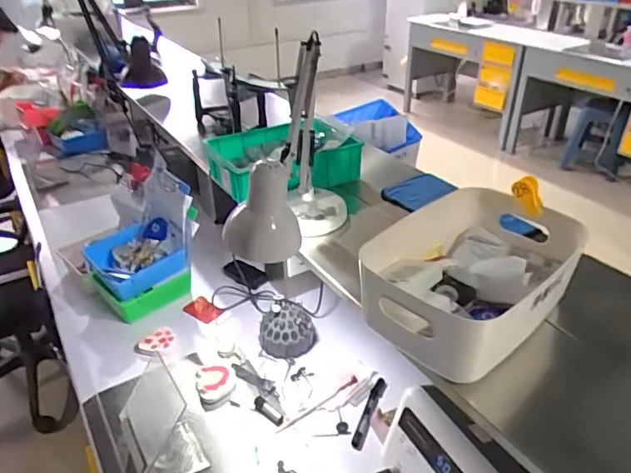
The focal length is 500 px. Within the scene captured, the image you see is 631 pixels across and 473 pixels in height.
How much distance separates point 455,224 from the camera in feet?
2.597

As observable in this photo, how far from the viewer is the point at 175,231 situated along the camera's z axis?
1068 mm

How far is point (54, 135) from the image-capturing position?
1772 millimetres

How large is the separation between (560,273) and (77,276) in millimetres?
1000

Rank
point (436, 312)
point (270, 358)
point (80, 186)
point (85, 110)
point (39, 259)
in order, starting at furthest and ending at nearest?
point (85, 110)
point (80, 186)
point (39, 259)
point (270, 358)
point (436, 312)

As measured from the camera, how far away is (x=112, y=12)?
2.471 meters

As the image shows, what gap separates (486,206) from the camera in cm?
79.3

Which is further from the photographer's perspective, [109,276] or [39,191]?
[39,191]

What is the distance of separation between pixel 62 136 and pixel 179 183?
1037mm

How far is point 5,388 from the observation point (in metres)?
1.752

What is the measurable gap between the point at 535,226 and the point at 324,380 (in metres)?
0.473

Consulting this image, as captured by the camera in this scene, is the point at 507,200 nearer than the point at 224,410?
Yes

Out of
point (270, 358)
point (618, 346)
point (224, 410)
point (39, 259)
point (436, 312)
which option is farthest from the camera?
point (39, 259)

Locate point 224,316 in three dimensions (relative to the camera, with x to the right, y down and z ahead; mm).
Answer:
(-196, 171, 1078)

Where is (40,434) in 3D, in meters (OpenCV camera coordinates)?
(-0.939, 0.675, 1.714)

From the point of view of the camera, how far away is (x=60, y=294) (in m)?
1.124

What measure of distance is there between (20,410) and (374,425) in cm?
146.1

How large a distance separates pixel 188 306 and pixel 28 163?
960 mm

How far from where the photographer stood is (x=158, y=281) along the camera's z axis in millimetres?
1078

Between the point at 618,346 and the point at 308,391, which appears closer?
the point at 618,346

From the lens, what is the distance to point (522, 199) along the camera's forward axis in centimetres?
74.7

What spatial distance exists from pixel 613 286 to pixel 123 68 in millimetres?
1543

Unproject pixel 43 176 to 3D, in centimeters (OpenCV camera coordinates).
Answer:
(-86.7, -19.0, 160.2)
